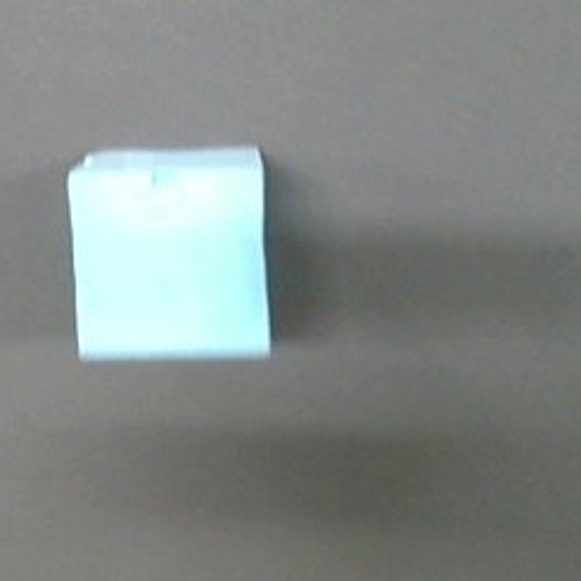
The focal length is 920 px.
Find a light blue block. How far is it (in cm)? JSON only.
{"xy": [167, 221], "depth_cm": 28.7}
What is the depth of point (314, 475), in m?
0.36
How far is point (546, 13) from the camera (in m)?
0.31
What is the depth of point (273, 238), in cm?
33.5
